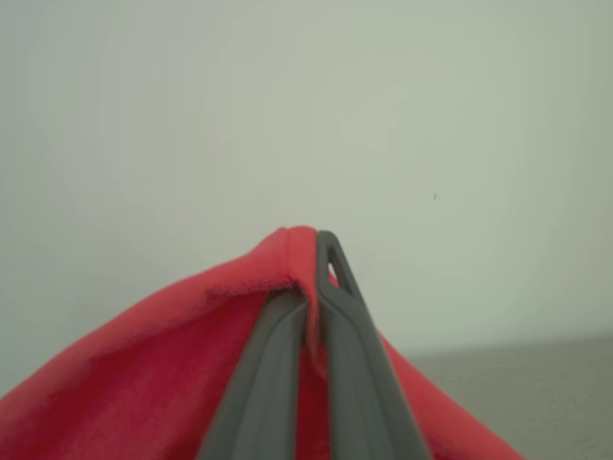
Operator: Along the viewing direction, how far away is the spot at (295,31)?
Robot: 34.8 centimeters
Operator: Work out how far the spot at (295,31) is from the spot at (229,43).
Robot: 6.6 centimeters
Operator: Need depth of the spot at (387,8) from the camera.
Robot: 35.7 centimeters
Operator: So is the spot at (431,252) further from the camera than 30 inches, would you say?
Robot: no
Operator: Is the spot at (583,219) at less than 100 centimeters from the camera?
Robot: yes
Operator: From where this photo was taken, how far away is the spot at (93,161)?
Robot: 35.8 centimeters
